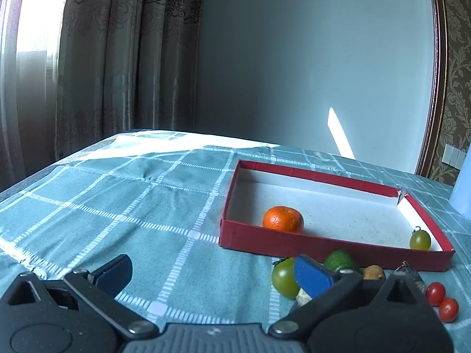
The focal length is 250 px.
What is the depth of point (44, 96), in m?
0.62
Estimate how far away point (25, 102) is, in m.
0.57
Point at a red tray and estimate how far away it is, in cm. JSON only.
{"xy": [326, 243], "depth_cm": 21.5}
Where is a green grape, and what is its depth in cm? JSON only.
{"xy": [420, 240], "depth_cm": 22.7}
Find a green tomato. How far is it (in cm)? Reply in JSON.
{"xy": [284, 278], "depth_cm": 18.4}
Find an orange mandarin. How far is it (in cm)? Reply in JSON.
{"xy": [283, 219], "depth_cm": 24.4}
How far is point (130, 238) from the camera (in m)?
0.24
